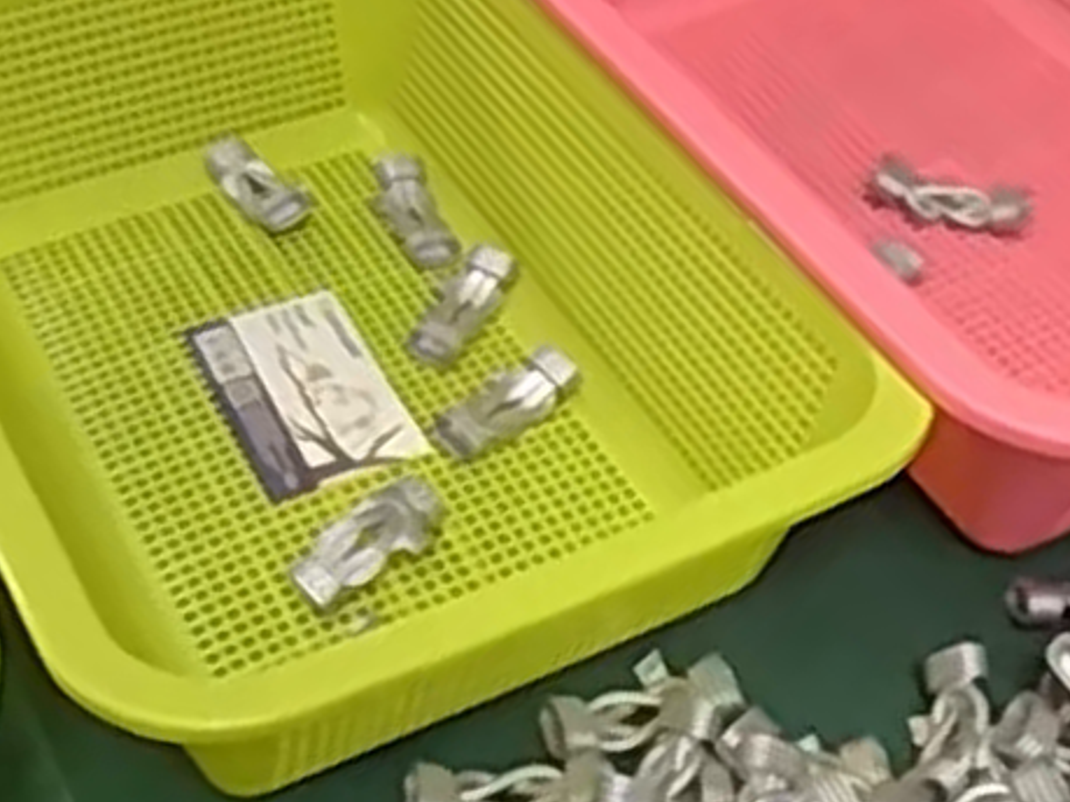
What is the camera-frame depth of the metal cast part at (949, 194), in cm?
50.1
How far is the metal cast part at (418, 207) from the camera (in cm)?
50.6
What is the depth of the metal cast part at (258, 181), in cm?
51.2
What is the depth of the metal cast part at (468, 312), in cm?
47.6
